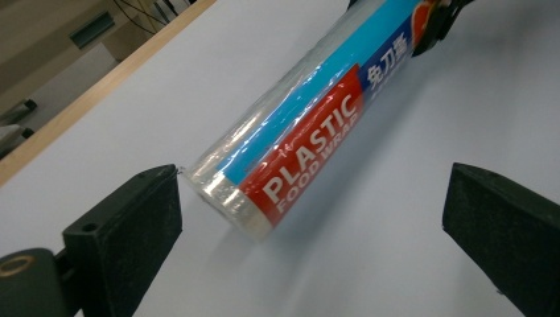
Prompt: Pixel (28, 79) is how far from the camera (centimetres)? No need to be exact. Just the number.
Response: 108

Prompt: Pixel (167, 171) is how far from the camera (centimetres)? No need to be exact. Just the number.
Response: 9

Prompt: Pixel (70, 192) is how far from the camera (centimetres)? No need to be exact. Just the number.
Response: 28

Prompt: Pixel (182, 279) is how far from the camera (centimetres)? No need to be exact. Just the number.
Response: 20

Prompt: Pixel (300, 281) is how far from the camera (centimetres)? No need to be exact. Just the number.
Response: 18

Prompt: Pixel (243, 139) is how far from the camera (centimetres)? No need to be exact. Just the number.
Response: 16

